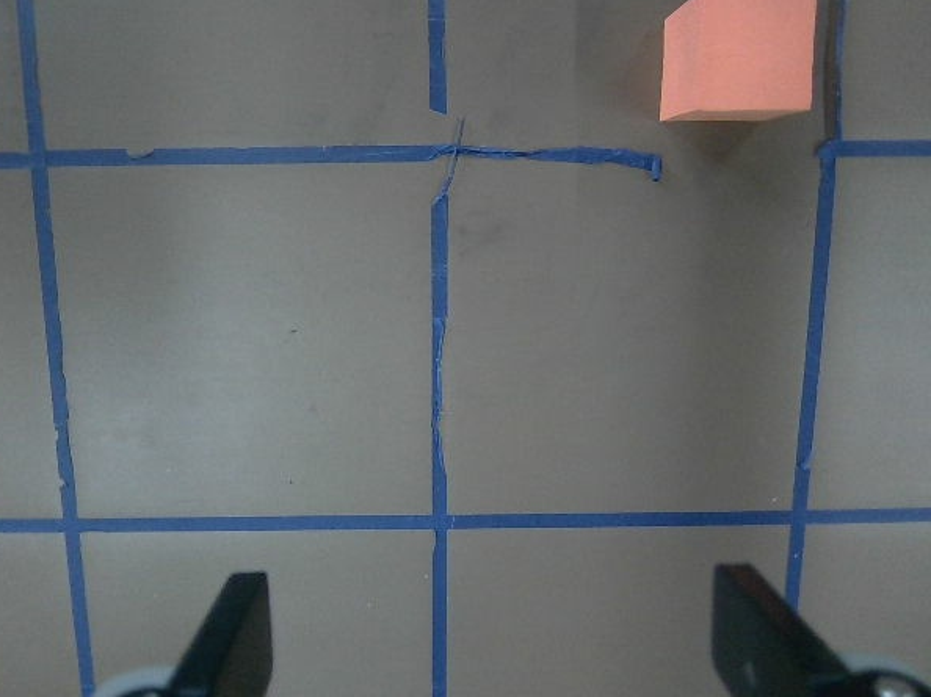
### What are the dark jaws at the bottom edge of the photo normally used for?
They are used for gripping and picking up objects.

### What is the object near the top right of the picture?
An orange block

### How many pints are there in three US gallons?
There are 24 pints in three US gallons.

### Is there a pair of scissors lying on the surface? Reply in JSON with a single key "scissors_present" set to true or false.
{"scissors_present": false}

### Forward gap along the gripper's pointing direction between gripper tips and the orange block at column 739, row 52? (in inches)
9.3

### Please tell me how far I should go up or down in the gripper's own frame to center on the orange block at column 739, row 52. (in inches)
up: 6.9

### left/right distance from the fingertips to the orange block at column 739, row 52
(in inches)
right: 5.7

